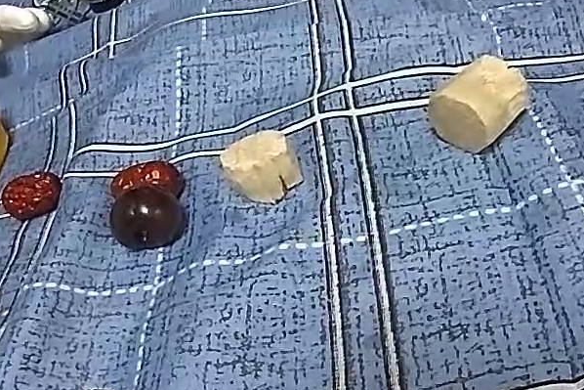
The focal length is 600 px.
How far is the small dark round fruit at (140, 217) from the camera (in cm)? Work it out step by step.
Physical size ≈ 3.0 cm
Endpoints: (110, 221), (184, 212)
Size in the image = sqrt((184 - 110)^2 + (221 - 212)^2) = 75 px
Distance from the camera = focal length * physical size / size in the image = 600 * 3.0 / 75 = 24.0 cm
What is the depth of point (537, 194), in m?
0.191
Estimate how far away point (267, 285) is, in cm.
20.1
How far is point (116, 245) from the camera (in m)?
0.244
